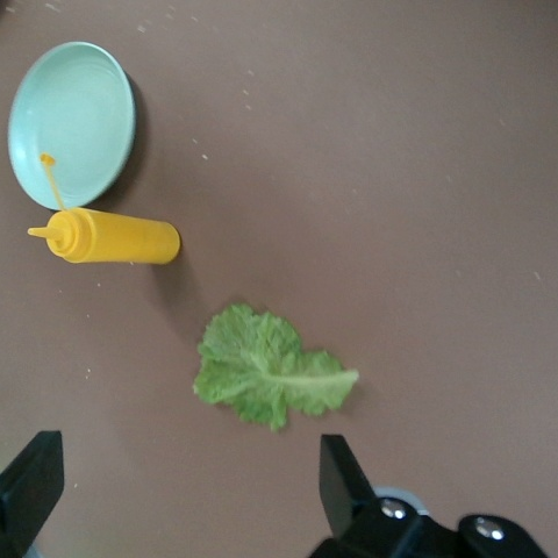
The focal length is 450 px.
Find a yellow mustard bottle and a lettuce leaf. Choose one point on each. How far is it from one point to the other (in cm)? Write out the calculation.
Yellow mustard bottle: pixel (80, 235), depth ~ 36.8 cm
Lettuce leaf: pixel (257, 371), depth ~ 43.5 cm
Difference across the image ~ 19.5 cm
Depth difference = 43.5 - 36.8 = 6.7 cm
Distance = sqrt(difference across the image**2 + depth difference**2) = sqrt(19.5**2 + 6.7**2) = 20.6 cm
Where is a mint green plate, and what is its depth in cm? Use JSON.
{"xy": [73, 105], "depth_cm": 55.7}
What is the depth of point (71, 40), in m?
0.56
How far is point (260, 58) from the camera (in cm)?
44.9
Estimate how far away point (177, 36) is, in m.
0.49
